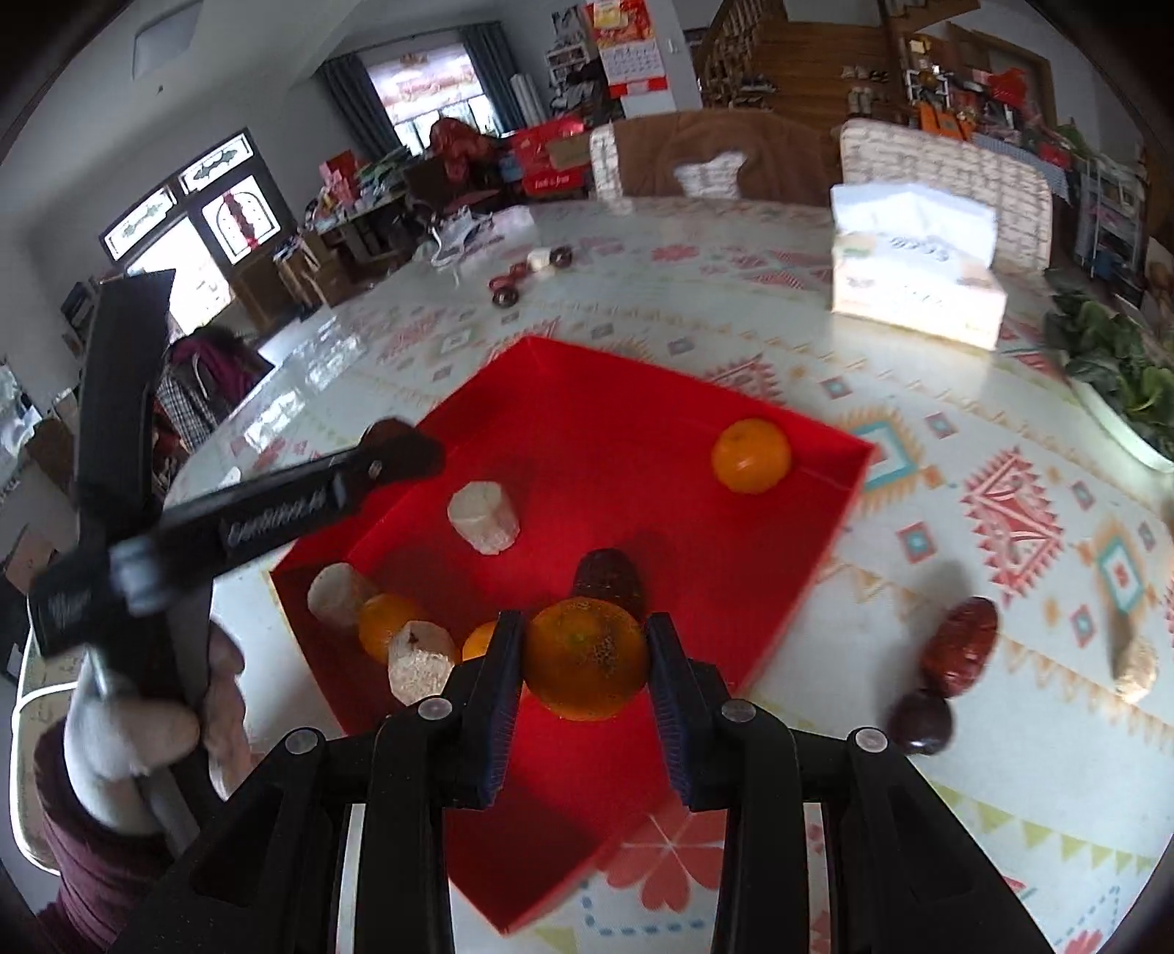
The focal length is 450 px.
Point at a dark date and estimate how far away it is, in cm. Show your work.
Position in the image: (607, 579)
Edge pixels: (577, 565), (644, 591)
Apparent size = √((644 − 577)² + (591 − 565)²) = 72 px
Actual size ≈ 2.9 cm
Distance from the camera = focal length × actual size / apparent size = 450 × 2.9 / 72 = 18.1 cm
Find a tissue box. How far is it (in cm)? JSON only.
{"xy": [917, 285], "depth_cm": 21.9}
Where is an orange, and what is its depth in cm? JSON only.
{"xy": [585, 657], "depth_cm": 10.4}
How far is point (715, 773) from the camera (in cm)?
6.7
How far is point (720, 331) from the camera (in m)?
0.303
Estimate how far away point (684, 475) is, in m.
0.226
